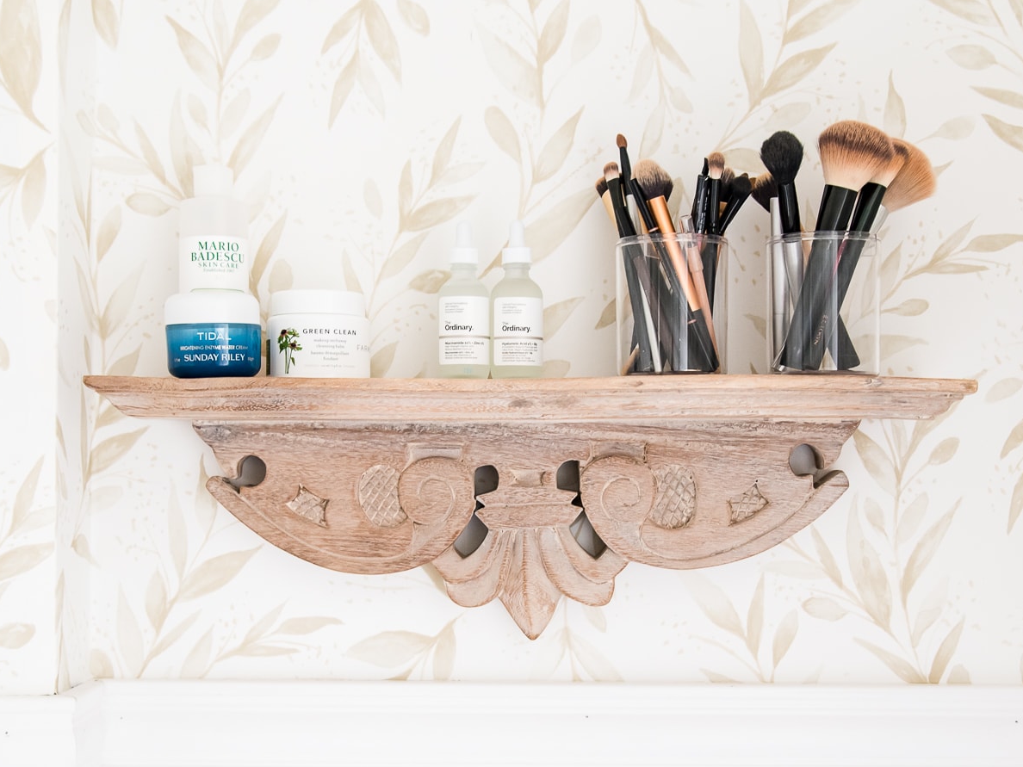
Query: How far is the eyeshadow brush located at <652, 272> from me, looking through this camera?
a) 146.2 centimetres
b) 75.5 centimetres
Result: b) 75.5 centimetres
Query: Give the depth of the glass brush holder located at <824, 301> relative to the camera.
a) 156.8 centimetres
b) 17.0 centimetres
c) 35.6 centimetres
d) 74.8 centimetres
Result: d) 74.8 centimetres
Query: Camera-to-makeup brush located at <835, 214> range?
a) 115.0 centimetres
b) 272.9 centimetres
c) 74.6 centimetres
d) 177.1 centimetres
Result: c) 74.6 centimetres
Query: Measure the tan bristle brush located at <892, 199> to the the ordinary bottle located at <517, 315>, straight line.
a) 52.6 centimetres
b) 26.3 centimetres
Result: b) 26.3 centimetres
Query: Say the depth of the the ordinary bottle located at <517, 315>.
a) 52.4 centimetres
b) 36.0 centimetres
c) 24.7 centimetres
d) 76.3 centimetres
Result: d) 76.3 centimetres
